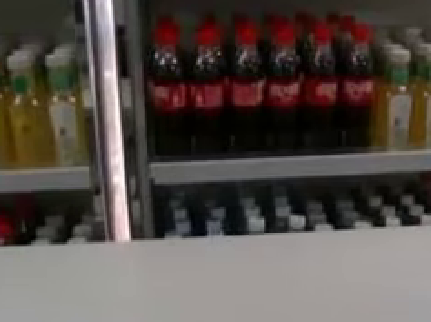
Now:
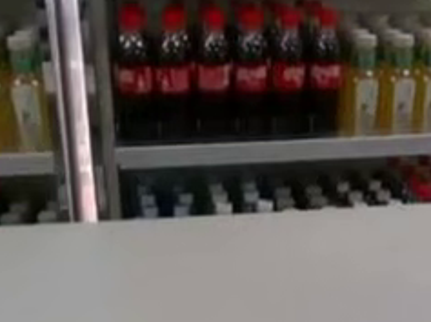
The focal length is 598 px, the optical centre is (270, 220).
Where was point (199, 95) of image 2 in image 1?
[232, 111]
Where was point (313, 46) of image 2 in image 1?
[346, 61]
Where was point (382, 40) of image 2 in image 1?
[416, 55]
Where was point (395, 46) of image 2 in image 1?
[428, 60]
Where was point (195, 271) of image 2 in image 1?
[236, 292]
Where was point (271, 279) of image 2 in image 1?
[312, 301]
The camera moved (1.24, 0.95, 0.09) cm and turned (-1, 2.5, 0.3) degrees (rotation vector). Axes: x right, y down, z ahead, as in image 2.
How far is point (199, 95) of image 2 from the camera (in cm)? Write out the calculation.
Match in image 1: (232, 111)
Lens distortion: small
Corrected for the turn = (232, 111) rotated by (1, -2.5, -0.3) degrees = (205, 100)
Shift in x = 205 - 199 = 6 px, too small to triangulate
Depth by eye ≈ 110.4 cm
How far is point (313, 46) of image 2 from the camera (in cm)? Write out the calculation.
Match in image 1: (346, 61)
Lens distortion: small
Corrected for the turn = (346, 61) rotated by (1, -2.5, -0.3) degrees = (319, 50)
Shift in x = 319 - 313 = 6 px, too small to triangulate
Depth by eye ≈ 111.2 cm
